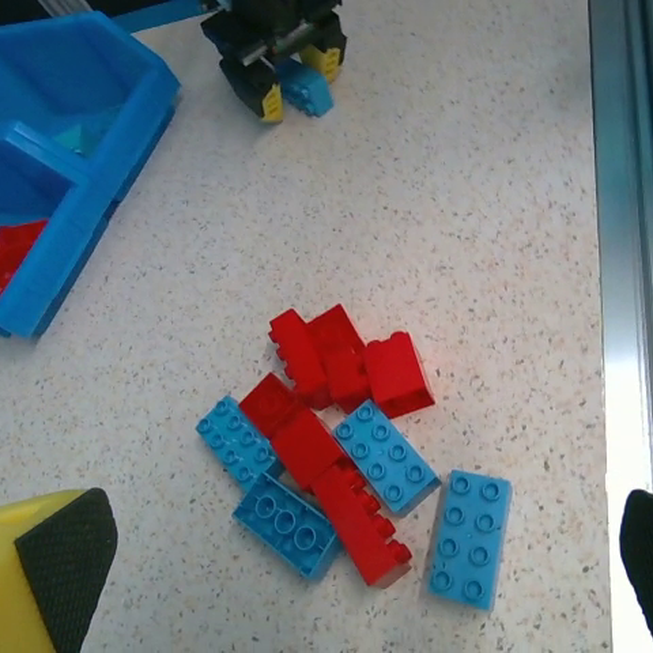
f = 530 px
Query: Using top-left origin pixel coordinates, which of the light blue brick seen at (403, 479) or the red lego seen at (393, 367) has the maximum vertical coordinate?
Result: the light blue brick
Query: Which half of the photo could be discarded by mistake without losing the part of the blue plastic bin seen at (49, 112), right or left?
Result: right
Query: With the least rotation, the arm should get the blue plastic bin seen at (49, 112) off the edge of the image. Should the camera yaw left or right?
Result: right
